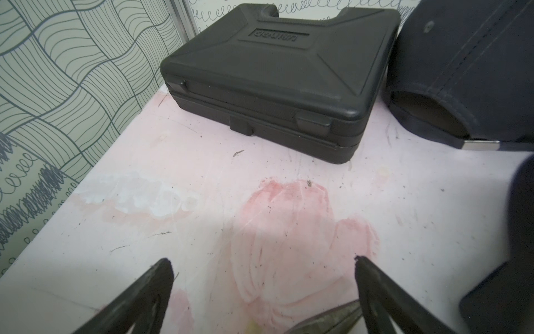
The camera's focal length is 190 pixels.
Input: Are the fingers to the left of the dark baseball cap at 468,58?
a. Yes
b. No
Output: a. Yes
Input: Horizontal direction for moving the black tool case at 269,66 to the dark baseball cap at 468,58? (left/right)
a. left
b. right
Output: b. right
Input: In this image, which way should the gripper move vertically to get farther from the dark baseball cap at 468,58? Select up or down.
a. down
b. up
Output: a. down
